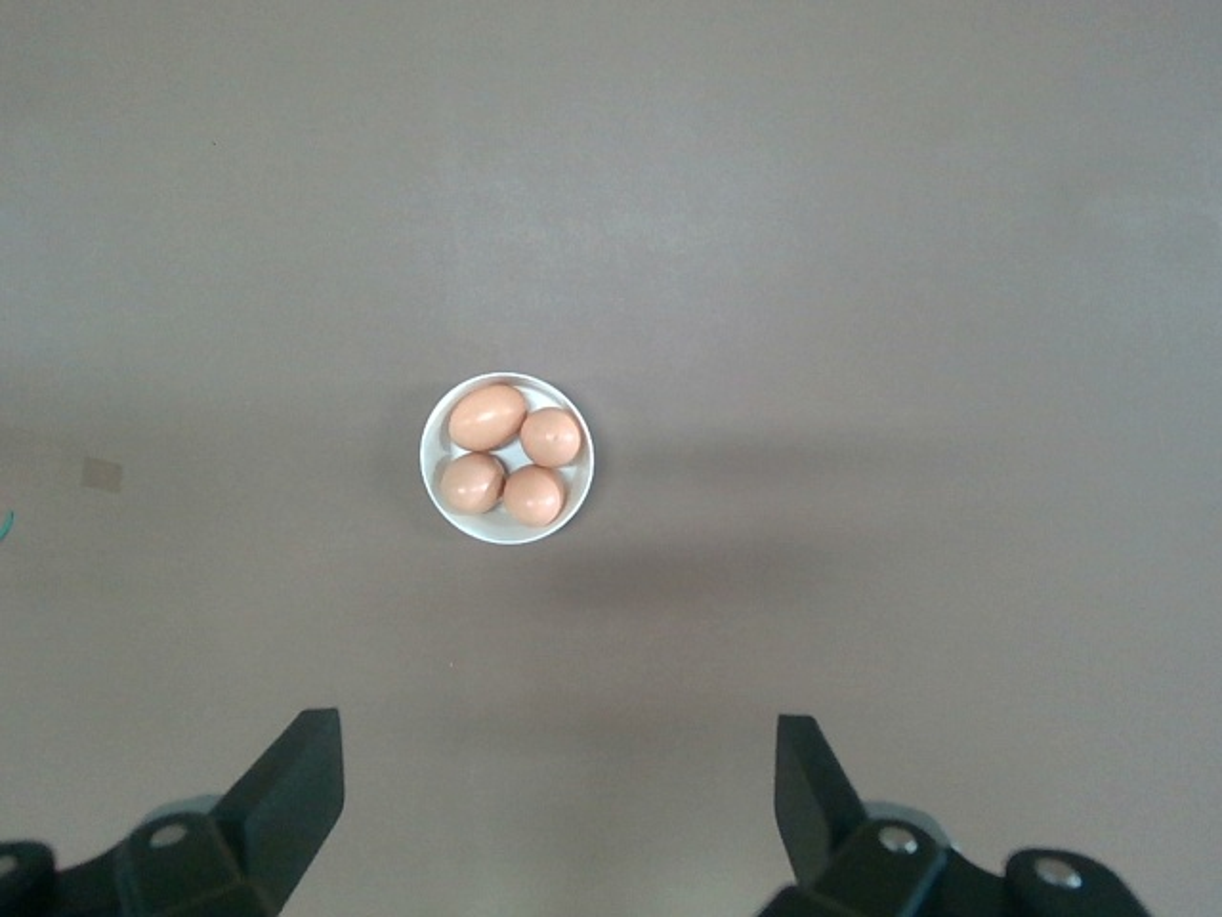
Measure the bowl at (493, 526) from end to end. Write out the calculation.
Real span ≈ 12.1 cm
Endpoints: (421, 458), (592, 458)
Span in pixels = 592 - 421 = 171 px
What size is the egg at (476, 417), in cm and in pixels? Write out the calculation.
Real span ≈ 5.1 cm
Endpoints: (449, 417), (524, 417)
Span in pixels = 524 - 449 = 75 px
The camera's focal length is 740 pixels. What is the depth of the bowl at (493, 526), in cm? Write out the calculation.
Distance from the camera = focal length * real span / span in pixels = 740 * 12.1 / 171 = 52.4 cm
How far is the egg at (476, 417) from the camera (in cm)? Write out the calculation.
Distance from the camera = focal length * real span / span in pixels = 740 * 5.1 / 75 = 50.3 cm
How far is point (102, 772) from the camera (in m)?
0.604
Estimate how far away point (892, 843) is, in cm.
10.3
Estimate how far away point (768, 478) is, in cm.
55.1
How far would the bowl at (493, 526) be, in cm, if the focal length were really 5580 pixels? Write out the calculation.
Distance from the camera = focal length * real span / span in pixels = 5580 * 12.1 / 171 = 394.8 cm
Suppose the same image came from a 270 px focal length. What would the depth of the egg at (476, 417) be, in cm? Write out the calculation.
Distance from the camera = focal length * real span / span in pixels = 270 * 5.1 / 75 = 18.4 cm
